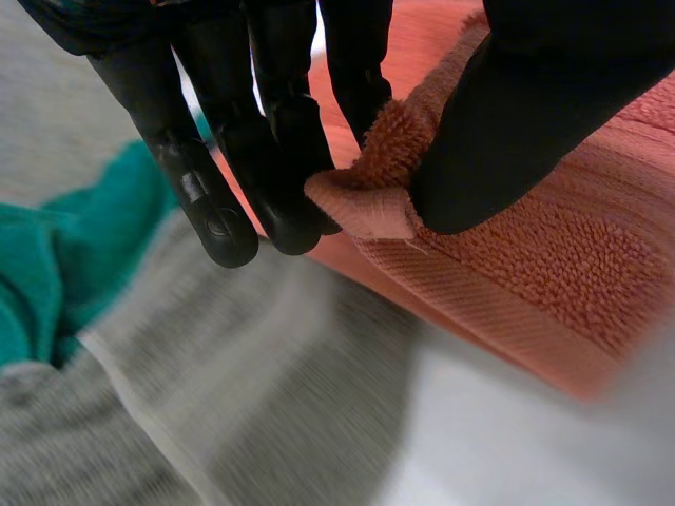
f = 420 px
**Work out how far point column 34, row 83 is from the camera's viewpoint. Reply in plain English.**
55.5 cm, roughly.

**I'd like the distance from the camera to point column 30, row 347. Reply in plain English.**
Depth: 30.6 cm.

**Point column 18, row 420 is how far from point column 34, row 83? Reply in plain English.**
~48.7 cm

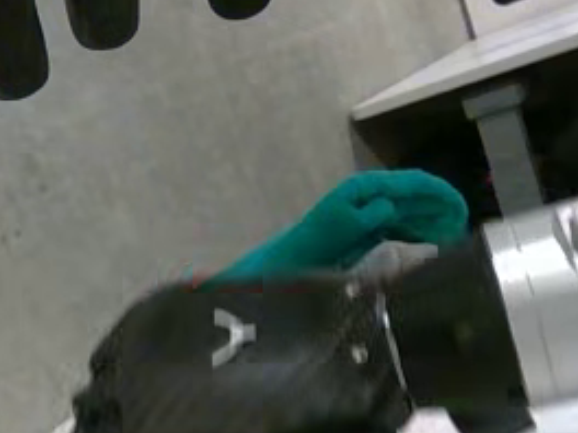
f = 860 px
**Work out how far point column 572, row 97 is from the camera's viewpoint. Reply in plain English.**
196.8 cm, roughly.

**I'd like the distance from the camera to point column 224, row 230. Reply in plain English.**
Depth: 132.4 cm.

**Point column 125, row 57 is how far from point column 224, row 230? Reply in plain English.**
~29.3 cm

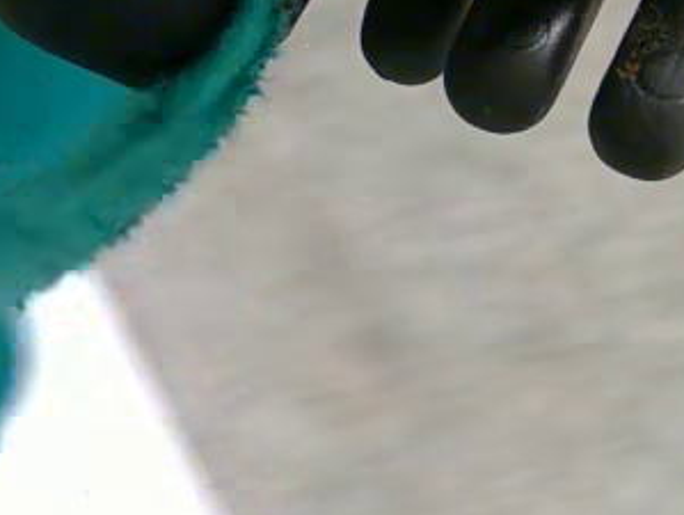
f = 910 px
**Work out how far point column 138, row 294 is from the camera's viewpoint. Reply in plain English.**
63.7 cm, roughly.

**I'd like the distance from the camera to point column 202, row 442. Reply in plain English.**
Depth: 63.9 cm.

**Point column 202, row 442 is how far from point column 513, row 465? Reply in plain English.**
~21.0 cm

